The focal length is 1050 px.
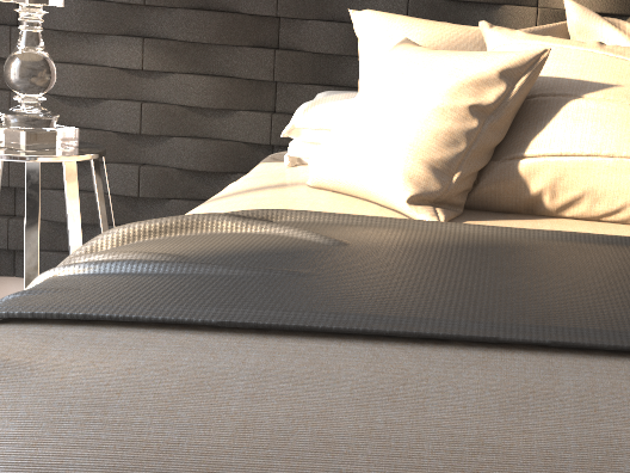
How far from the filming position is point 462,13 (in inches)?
127

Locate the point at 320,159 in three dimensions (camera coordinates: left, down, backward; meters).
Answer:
(-0.01, -0.17, -2.42)

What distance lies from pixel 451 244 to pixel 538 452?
678 millimetres

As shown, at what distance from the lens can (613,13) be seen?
10.2 ft

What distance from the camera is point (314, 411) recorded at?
1.32 m

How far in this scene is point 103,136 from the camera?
11.4ft

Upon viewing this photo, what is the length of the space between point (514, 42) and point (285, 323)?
125cm

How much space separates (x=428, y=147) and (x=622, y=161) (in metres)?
0.42

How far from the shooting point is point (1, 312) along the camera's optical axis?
5.15 ft

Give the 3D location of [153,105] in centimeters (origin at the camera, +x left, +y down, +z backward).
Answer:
(49, -41, -343)

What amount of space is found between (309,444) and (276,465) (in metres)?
0.04

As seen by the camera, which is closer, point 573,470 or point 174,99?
point 573,470

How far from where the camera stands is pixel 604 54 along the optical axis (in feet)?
7.68

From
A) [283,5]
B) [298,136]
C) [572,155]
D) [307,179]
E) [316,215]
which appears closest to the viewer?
[316,215]

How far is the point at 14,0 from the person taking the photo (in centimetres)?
289

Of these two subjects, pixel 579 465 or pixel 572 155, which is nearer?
pixel 579 465

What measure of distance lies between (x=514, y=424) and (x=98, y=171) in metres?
1.93

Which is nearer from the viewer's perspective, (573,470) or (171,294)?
(573,470)

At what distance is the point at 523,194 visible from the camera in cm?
226

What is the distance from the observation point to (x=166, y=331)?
1508mm

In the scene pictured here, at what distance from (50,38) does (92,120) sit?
0.90ft

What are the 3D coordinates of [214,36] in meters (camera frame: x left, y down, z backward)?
(0.30, -0.62, -3.35)

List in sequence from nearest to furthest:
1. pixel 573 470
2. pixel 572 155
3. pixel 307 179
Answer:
pixel 573 470, pixel 572 155, pixel 307 179
